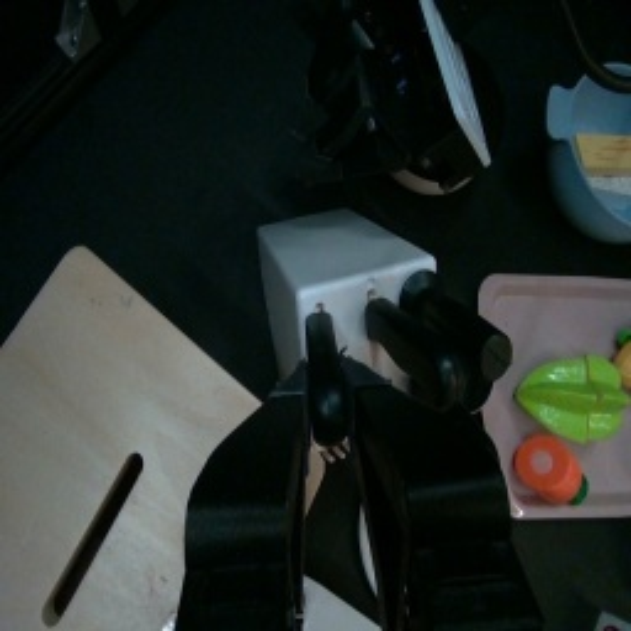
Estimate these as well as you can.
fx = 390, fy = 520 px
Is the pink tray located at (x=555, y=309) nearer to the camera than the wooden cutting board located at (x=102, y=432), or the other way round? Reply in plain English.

That would be the wooden cutting board.

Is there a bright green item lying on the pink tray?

Yes, there is.

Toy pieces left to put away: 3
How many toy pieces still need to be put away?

3 toy pieces

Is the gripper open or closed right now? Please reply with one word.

Open

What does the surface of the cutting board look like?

It has a pale, light wood surface with faint grain and a long dark slot cut through it.

